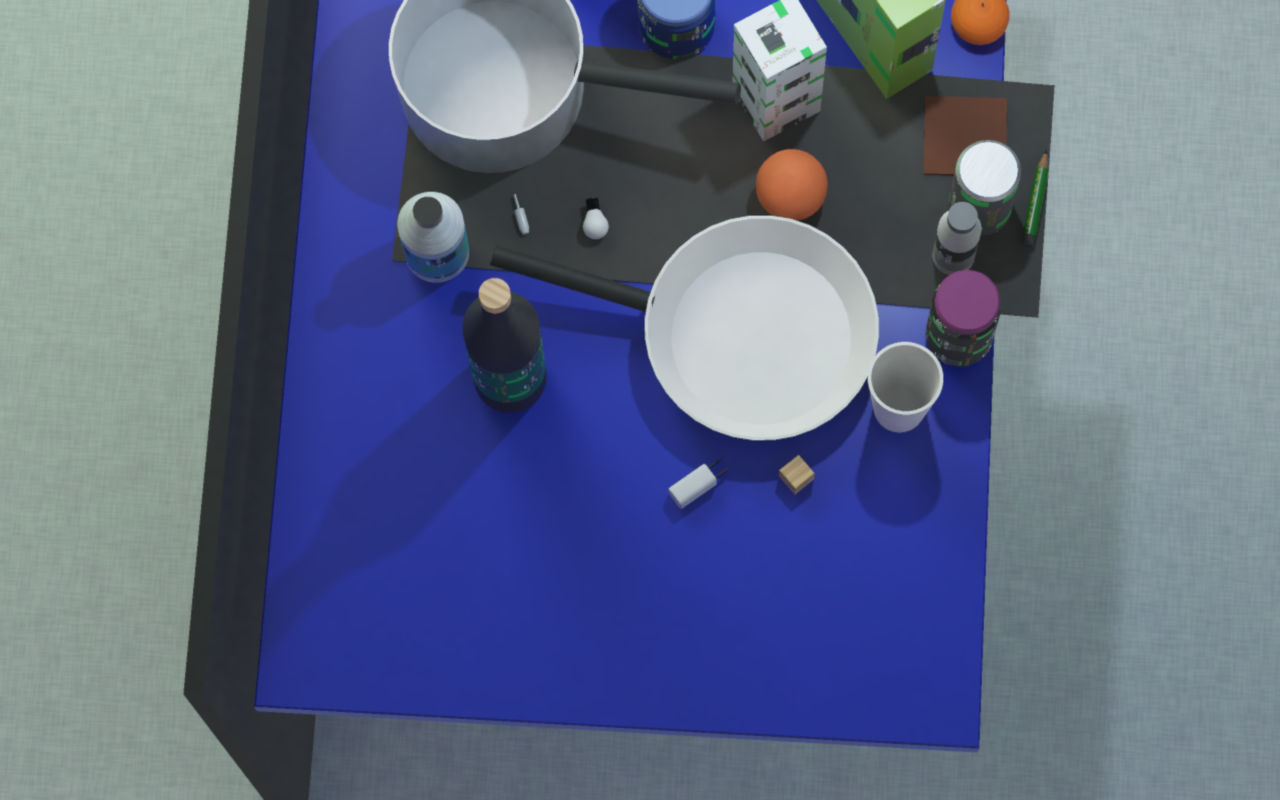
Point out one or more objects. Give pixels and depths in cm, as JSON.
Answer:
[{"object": "tile", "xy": [959, 128], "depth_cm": 377.5}, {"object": "bulb", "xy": [594, 220], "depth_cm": 373.1}]

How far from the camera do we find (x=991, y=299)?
3.598 meters

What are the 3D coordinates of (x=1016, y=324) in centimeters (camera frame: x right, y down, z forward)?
(48.4, -9.7, 461.1)

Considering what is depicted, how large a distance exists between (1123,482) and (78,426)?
133.5 centimetres

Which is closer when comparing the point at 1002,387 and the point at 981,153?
the point at 981,153

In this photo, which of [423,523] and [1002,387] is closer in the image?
[423,523]

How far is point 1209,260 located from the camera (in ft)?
15.189

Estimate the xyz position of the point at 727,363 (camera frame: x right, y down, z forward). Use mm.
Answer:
(91, -38, 3712)

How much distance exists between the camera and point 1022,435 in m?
4.573

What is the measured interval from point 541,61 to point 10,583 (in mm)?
1174

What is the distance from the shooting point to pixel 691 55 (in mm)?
3796

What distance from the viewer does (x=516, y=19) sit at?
381.4 centimetres

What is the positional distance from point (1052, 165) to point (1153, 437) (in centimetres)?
38.4

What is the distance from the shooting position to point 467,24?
3.813 metres

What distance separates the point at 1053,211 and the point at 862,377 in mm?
1056

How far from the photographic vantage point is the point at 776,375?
12.164 feet

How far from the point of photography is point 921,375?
11.999 feet
